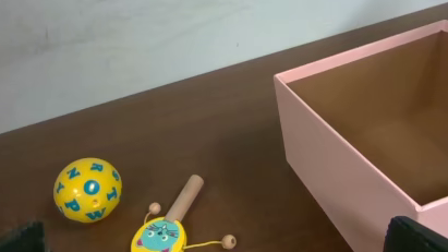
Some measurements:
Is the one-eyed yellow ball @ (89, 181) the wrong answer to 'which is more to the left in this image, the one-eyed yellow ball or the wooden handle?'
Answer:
no
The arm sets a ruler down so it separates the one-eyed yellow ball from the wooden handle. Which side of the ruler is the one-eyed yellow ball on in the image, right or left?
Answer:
left
